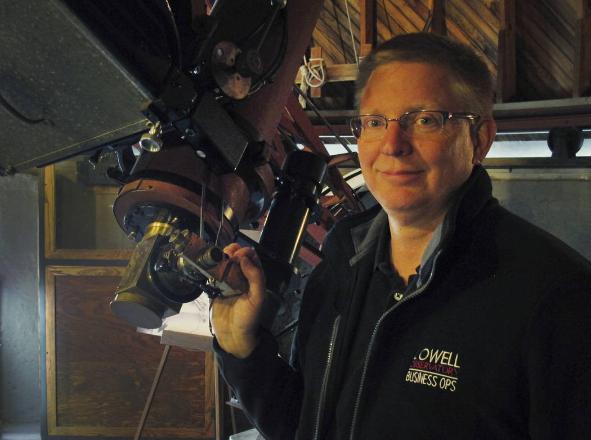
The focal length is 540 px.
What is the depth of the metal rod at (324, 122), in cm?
193.9
